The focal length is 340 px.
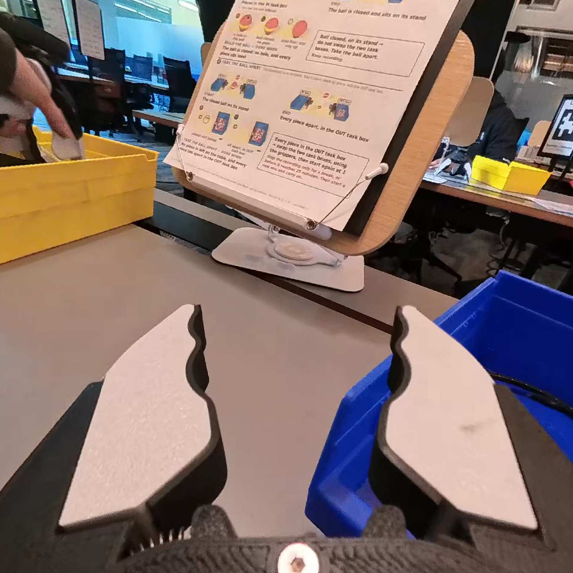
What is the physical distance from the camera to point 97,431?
0.07m

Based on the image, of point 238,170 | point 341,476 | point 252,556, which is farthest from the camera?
point 238,170

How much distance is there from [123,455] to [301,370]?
26.0cm

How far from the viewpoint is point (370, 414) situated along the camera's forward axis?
18.1cm

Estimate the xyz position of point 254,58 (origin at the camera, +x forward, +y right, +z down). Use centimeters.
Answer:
(46.3, -3.8, -27.4)

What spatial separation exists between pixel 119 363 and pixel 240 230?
542 mm

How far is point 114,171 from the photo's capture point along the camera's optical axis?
496mm

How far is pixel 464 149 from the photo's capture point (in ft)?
5.37

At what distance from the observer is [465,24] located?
1233mm

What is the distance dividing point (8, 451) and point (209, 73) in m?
0.48

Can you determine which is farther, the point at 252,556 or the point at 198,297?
the point at 198,297

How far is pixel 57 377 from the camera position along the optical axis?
0.27 meters

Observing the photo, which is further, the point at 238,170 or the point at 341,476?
the point at 238,170

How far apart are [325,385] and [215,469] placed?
24.6cm

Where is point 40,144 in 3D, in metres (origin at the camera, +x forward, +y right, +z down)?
(0.596, -0.392, -0.219)

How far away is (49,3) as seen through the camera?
2.39 meters

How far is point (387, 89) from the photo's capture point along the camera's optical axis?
1.231 ft
